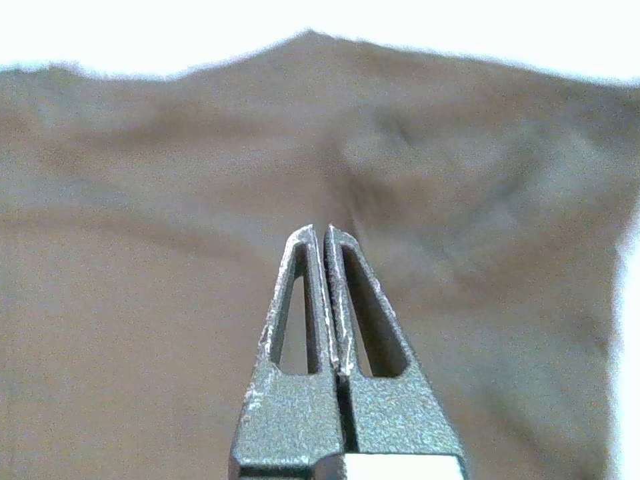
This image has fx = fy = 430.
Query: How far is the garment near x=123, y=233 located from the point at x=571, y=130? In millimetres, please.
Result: 261
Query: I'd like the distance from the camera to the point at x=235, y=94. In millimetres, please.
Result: 254
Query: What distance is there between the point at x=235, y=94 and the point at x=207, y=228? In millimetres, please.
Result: 83
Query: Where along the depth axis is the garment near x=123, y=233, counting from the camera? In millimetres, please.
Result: 263
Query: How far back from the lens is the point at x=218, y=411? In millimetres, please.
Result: 256
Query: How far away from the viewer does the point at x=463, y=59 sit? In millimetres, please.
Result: 244
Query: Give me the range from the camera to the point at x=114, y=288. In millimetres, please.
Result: 262
